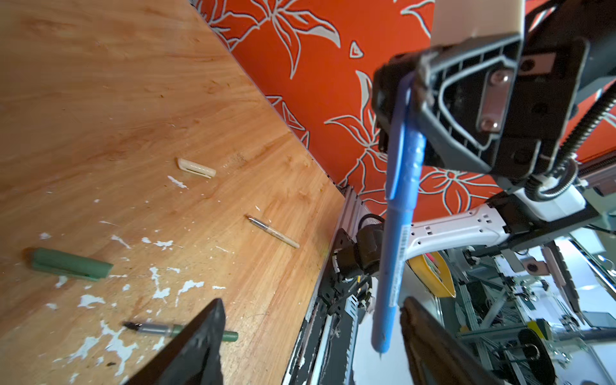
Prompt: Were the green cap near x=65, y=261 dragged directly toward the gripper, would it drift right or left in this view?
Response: right

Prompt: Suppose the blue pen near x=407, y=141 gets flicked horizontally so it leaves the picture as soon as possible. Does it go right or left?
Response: right

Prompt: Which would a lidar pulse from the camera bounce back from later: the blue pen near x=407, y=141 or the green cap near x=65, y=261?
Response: the green cap

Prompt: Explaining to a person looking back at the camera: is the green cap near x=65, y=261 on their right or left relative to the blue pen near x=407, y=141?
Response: right

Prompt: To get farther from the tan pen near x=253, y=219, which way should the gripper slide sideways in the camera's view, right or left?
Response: right

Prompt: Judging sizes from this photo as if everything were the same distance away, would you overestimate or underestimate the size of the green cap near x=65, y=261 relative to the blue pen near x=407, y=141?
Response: underestimate

